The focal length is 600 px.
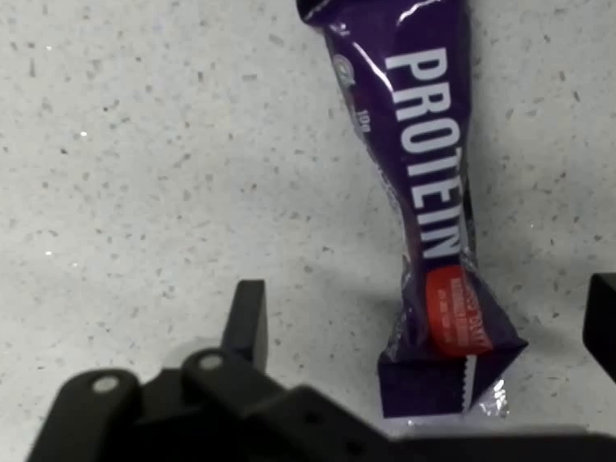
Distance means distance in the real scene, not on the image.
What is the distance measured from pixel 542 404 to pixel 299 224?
12.7cm

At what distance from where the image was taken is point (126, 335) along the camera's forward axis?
226mm

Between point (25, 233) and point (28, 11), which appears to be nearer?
point (28, 11)

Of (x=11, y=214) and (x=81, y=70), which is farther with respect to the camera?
(x=11, y=214)

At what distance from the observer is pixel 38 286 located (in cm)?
21.6

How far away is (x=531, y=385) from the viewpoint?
235mm

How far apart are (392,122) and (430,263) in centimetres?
4.1

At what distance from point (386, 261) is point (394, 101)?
0.067m

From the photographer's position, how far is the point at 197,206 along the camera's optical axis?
20.1 cm

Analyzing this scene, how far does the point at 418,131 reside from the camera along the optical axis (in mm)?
162

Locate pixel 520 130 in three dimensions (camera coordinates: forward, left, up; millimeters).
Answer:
(187, -67, 32)

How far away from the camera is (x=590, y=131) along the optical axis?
0.186m

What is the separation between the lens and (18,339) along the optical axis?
227 mm

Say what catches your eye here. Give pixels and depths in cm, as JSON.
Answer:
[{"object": "purple bar wrapper marked PROTEIN", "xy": [428, 134], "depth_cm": 16.2}]

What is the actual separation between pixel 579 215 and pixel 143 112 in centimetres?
14.7

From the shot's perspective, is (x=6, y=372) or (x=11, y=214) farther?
(x=6, y=372)

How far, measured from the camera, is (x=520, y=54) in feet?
0.577

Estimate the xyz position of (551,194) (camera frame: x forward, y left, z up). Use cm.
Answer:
(19.6, -8.1, 1.2)
